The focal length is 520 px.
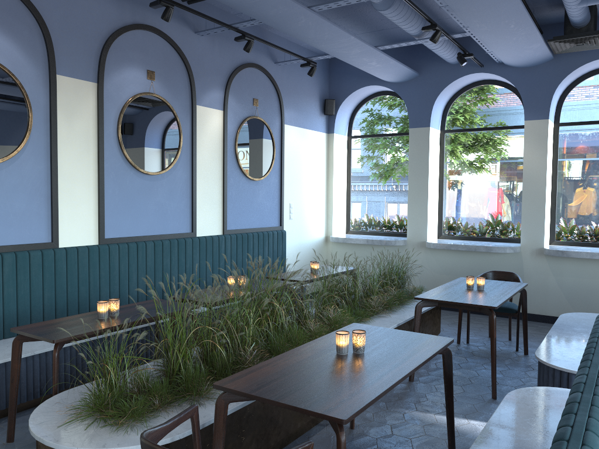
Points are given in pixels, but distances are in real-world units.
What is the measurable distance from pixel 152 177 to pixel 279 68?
282 cm

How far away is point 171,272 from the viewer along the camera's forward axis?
5.68m

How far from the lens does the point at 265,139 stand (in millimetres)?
7113

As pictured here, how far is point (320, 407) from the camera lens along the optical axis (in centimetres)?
215

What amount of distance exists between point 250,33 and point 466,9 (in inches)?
117

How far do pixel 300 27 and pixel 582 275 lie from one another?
4661 millimetres

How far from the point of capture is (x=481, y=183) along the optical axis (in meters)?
7.74

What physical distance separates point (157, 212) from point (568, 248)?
17.1 ft

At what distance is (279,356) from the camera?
2.82m

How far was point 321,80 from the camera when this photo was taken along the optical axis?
27.3 feet

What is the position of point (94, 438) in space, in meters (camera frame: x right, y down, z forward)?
(-0.97, 1.01, 2.45)

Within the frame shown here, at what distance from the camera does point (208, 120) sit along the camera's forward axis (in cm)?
618

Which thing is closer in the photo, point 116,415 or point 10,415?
point 116,415

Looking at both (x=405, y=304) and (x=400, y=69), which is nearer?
(x=405, y=304)

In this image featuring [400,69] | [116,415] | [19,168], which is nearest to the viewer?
[116,415]

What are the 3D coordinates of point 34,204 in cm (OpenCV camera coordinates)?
(-227, -17, 443)

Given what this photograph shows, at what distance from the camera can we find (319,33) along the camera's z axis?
559 centimetres

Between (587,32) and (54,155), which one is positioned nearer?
(54,155)

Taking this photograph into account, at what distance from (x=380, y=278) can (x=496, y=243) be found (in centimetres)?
262

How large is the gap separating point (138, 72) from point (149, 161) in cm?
91

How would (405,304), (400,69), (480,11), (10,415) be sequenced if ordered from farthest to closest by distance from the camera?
(400,69) → (405,304) → (480,11) → (10,415)

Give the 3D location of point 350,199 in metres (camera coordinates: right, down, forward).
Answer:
(0.88, -0.43, 8.94)

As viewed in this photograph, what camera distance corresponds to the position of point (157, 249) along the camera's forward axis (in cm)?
549
